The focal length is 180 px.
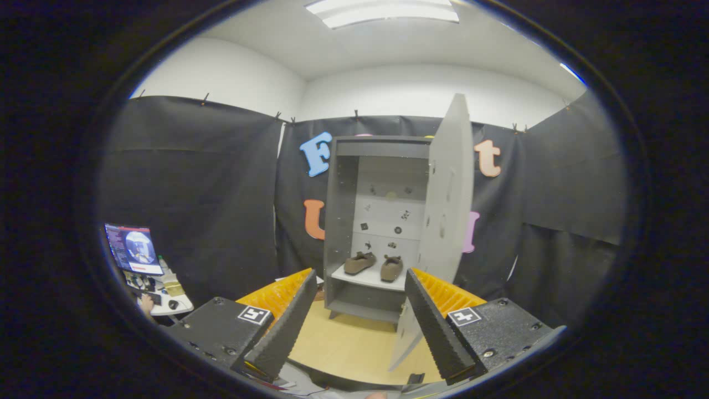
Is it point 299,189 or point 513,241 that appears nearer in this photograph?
point 513,241

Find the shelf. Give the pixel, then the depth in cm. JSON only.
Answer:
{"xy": [363, 277], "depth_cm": 71.4}

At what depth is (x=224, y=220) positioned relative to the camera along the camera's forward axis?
3.071 feet

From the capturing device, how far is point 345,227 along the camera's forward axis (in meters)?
0.82

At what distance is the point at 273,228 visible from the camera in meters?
1.27

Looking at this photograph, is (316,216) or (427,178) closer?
(427,178)

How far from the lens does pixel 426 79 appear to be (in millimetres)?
1032

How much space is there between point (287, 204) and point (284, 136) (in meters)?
0.65

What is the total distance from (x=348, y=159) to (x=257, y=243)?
96.1 centimetres

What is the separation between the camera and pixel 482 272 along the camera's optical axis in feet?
2.97

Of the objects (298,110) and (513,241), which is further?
(298,110)

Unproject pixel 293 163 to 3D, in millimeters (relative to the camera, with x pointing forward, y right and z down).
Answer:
(1290, -500, -382)

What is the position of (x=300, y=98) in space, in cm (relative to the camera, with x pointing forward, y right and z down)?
(142.1, -57.9, -121.8)

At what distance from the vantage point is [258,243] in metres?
1.16

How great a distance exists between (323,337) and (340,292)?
0.31 m

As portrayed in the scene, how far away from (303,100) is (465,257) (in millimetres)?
2023

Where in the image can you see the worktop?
(354,346)

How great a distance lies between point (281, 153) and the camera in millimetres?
1296

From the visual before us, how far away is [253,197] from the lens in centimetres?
112.5
